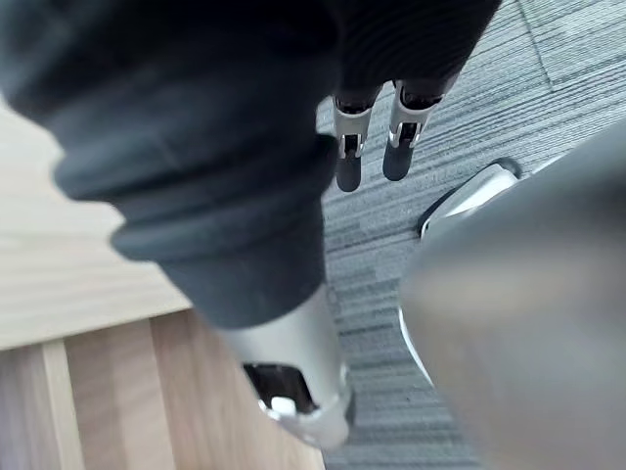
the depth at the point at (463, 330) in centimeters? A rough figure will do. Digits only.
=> 13
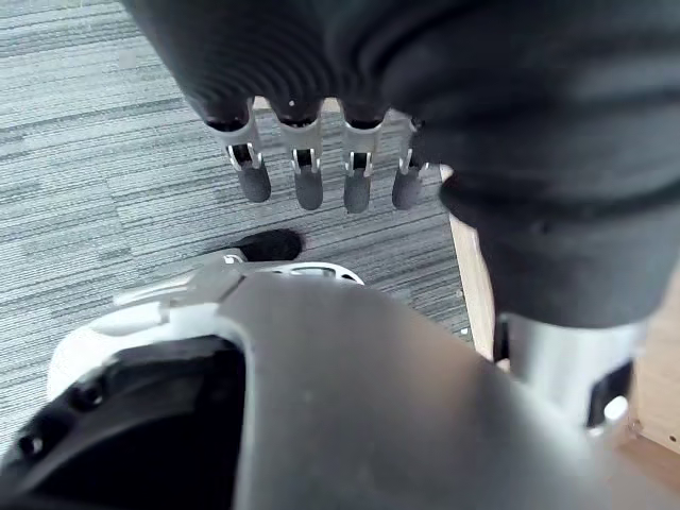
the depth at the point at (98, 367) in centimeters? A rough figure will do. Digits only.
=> 7
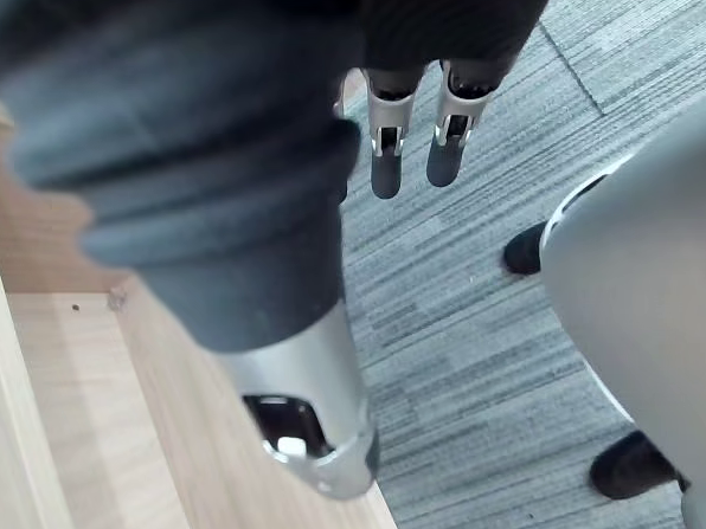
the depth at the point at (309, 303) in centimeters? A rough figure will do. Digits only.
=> 9
